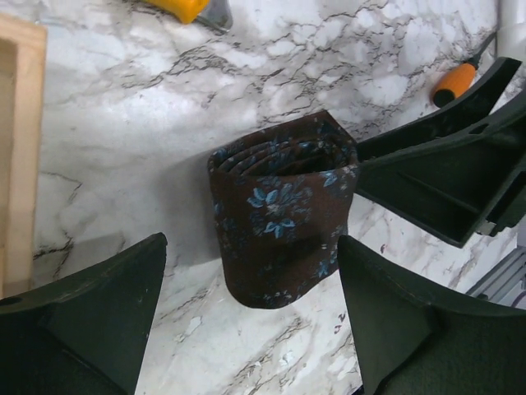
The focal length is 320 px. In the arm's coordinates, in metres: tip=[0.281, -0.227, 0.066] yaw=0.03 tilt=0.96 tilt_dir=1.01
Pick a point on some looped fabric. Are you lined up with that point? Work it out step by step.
Looped fabric: pixel (283, 180)
Going straight down, the gripper lands at: (250, 242)
Error right in the picture ≈ 0.007 m
Error up in the picture ≈ 0.029 m
Picture right, in the arm's axes = (cos(yaw), sin(yaw)) = (cos(0.03), sin(0.03)) = (1.000, 0.030)
Picture up, in the arm's axes = (-sin(yaw), cos(yaw)) = (-0.030, 1.000)
Move = error right · picture right + error up · picture up = 0.007 · (1.000, 0.030) + 0.029 · (-0.030, 1.000) = (0.006, 0.029) m
New position = tip + move = (0.281, -0.227) + (0.006, 0.029) = (0.287, -0.198) m
Length of the move = √(0.006² + 0.029²) = 0.030 m
Lined up (within 0.02 m)? 0.030 ≥ 0.02, so no
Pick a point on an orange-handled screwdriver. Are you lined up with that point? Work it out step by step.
Orange-handled screwdriver: pixel (455, 82)
Going straight down, the gripper lands at: (250, 242)
Error right in the picture ≈ 0.280 m
Error up in the picture ≈ 0.118 m
Picture right, in the arm's axes = (cos(yaw), sin(yaw)) = (cos(0.03), sin(0.03)) = (1.000, 0.030)
Picture up, in the arm's axes = (-sin(yaw), cos(yaw)) = (-0.030, 1.000)
Move = error right · picture right + error up · picture up = 0.280 · (1.000, 0.030) + 0.118 · (-0.030, 1.000) = (0.276, 0.126) m
New position = tip + move = (0.281, -0.227) + (0.276, 0.126) = (0.557, -0.101) m
Length of the move = √(0.276² + 0.126²) = 0.303 m
Lined up (within 0.02 m)? 0.303 ≥ 0.02, so no
